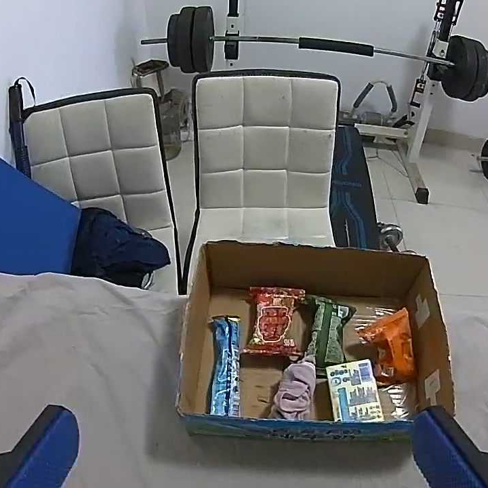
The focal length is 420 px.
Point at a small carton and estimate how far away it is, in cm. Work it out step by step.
Location: (352, 393)
Edge pixels: (330, 398), (378, 390)
Apparent size = √((378 − 330)² + (398 − 390)²) = 49 px
Physical size ≈ 6.4 cm
Depth = focal length × physical size / apparent size = 420 × 6.4 / 49 = 54.9 cm
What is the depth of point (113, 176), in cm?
108.3
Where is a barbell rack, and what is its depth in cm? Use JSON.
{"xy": [437, 51], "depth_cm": 158.8}
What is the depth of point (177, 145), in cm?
214.2
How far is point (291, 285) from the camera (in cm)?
65.8
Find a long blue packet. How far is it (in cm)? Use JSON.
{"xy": [225, 366], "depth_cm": 57.6}
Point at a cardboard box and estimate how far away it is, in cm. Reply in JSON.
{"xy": [434, 315], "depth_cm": 54.4}
